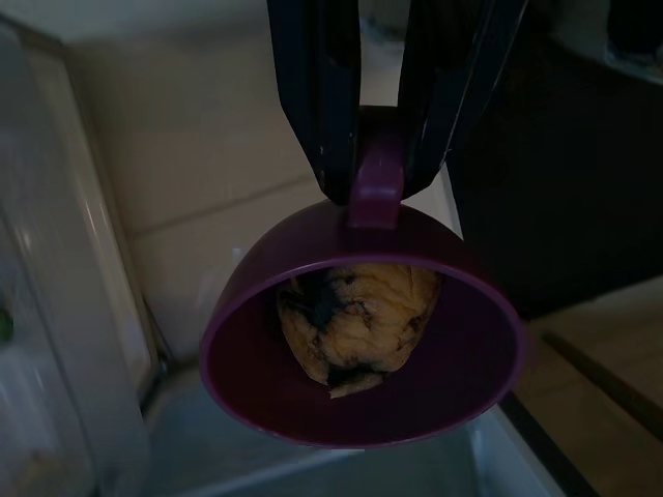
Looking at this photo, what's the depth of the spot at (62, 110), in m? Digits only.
0.542
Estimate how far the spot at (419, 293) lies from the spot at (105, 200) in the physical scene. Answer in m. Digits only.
0.601
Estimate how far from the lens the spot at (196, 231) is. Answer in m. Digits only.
0.637
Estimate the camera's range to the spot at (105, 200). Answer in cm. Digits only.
59.6
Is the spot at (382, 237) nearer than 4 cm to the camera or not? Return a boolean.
false
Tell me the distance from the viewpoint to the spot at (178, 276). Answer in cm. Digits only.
65.2
